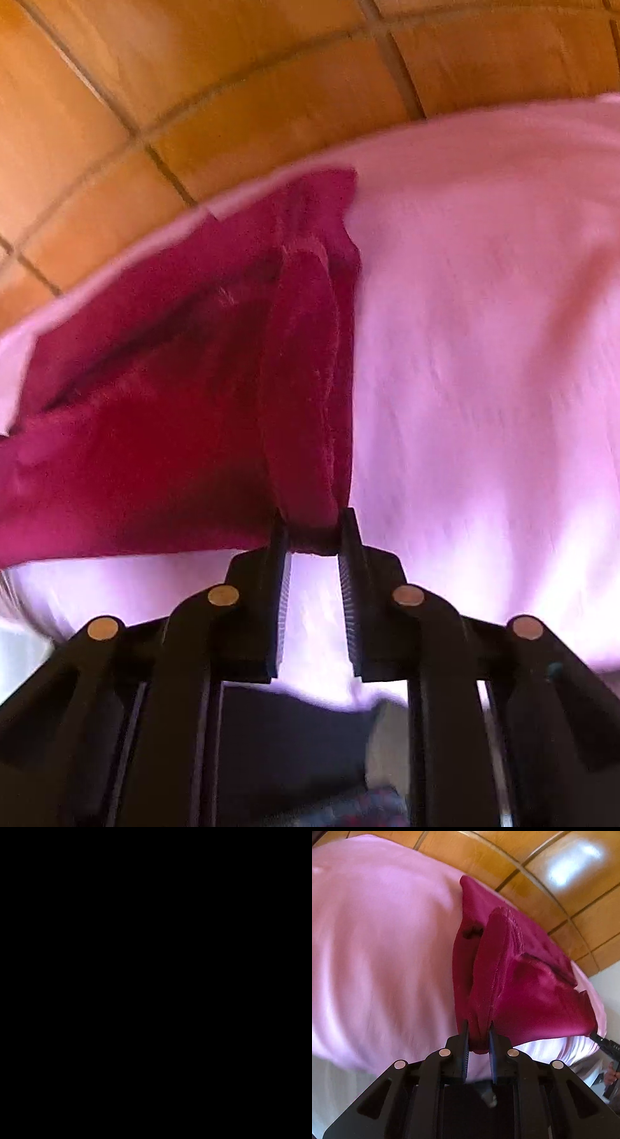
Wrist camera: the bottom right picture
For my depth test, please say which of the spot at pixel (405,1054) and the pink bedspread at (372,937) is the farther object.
Probably the pink bedspread at (372,937).
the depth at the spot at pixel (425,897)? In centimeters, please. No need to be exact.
20 centimeters or so.
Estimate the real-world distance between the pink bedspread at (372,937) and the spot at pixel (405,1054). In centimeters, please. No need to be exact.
Just about 12 centimeters.
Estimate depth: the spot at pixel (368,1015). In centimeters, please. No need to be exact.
Around 10 centimeters.
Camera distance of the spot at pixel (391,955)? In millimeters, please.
The camera is 134 millimeters from the spot at pixel (391,955).
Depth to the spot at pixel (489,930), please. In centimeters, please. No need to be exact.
The camera is 13 centimeters from the spot at pixel (489,930).
